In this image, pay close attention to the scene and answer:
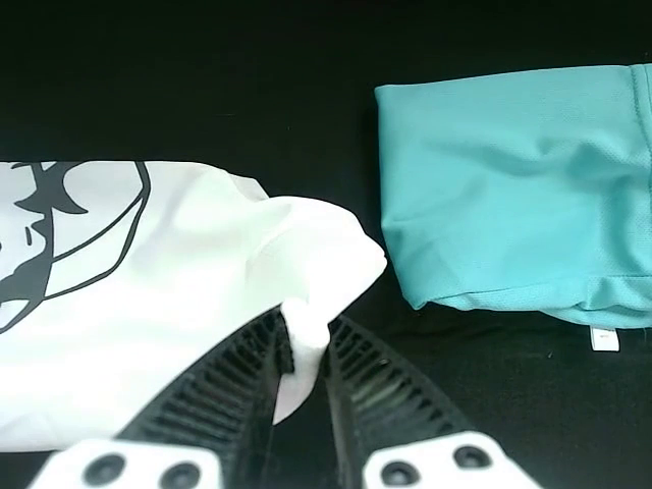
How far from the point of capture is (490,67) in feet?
0.969

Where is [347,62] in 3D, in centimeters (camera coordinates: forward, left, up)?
(29.3, -1.7, 11.1)

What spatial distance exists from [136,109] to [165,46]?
1.77 inches

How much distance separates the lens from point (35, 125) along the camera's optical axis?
0.919ft

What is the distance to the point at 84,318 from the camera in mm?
226

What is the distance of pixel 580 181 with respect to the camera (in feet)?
0.864

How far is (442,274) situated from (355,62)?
0.484 feet

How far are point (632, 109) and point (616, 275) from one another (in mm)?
94

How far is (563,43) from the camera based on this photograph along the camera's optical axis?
30.0 centimetres

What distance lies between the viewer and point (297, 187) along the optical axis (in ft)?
0.913

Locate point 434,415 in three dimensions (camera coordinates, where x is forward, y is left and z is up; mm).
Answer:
(90, -22, -34)

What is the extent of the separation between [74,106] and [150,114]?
1.80 inches

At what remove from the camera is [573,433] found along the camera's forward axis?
260mm

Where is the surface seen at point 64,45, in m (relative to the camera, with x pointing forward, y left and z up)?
(0.289, 0.160, 0.120)

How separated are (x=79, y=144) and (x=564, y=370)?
313mm

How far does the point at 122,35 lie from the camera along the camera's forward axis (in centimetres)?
29.2

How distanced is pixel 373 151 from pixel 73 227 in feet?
0.568

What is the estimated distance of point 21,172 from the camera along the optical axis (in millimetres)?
270
